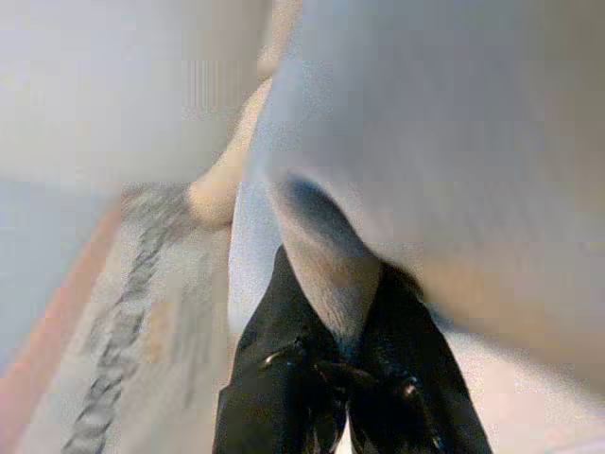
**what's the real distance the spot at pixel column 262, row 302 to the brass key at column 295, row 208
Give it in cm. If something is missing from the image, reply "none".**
none

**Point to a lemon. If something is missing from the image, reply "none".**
none

**Any grey fabric in view?**
Yes.

